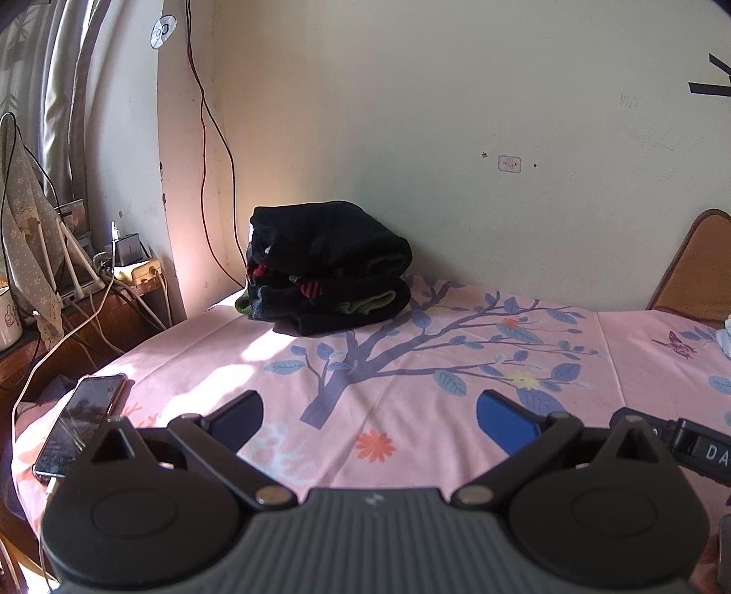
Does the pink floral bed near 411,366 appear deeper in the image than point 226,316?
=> No
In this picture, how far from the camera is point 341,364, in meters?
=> Roughly 0.355 meters
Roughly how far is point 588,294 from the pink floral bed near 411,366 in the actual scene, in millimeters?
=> Roughly 336 millimeters
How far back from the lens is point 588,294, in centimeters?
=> Roughly 46.8 centimeters
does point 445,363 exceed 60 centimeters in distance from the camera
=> No
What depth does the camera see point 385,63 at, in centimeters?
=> Roughly 42.3 centimeters
